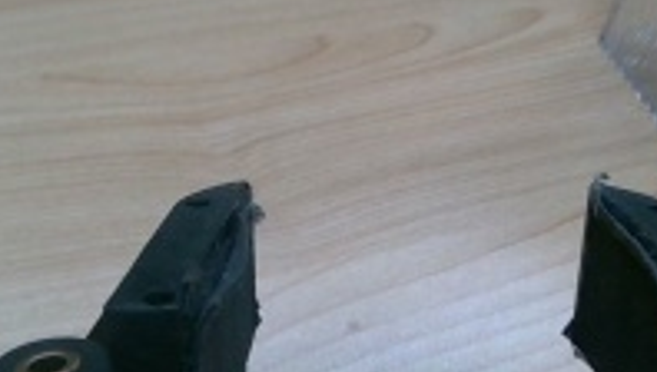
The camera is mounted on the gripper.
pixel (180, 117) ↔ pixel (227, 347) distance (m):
0.16
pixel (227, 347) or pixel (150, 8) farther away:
pixel (150, 8)
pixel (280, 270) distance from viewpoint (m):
0.20
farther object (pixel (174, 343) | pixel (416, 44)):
pixel (416, 44)
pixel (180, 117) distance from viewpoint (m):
0.24
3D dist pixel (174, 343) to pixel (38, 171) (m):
0.16
